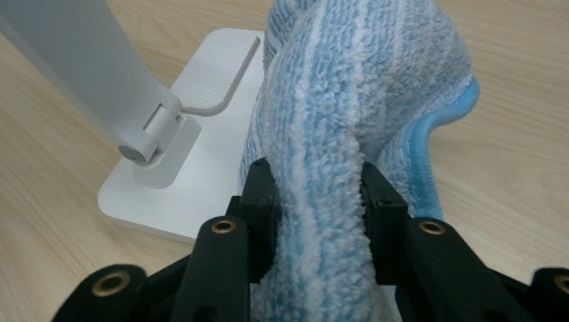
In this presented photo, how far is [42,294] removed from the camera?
14.2 centimetres

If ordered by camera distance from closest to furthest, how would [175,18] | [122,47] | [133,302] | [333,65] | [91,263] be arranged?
[133,302] → [333,65] → [122,47] → [91,263] → [175,18]

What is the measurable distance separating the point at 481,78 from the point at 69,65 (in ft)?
0.783

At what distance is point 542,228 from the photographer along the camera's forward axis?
138 mm

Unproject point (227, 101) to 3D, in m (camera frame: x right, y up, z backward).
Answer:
(-0.037, 0.039, -0.191)

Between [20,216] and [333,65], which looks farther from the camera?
[20,216]

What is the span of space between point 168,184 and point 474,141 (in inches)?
6.96

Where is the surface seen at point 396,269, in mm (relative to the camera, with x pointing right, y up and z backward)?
(28, -27, -72)

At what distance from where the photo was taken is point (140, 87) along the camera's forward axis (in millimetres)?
145

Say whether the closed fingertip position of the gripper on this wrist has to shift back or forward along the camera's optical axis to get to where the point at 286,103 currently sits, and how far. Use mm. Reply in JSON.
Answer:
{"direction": "back", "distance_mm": 30}

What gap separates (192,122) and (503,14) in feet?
0.887

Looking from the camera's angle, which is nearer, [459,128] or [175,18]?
[459,128]

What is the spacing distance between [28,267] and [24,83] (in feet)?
0.589

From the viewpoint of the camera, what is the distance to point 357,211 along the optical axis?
0.074m

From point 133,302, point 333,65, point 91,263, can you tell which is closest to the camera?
point 133,302

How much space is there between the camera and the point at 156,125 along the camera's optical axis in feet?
0.515

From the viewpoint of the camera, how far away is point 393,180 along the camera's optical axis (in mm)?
98

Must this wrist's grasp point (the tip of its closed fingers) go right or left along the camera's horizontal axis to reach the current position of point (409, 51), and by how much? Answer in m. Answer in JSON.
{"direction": "right", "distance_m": 0.028}

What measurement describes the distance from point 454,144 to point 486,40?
0.377 ft

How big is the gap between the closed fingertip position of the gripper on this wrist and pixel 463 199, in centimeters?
9.4

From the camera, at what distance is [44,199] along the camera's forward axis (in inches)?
6.92

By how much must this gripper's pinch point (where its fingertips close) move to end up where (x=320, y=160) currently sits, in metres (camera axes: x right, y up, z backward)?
(0.001, 0.007, 0.036)

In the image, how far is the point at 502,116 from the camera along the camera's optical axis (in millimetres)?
180

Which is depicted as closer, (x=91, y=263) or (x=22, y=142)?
(x=91, y=263)

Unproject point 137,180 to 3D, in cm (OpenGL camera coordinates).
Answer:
(-8.0, -1.1, -15.9)

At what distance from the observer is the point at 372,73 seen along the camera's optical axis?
0.082 metres
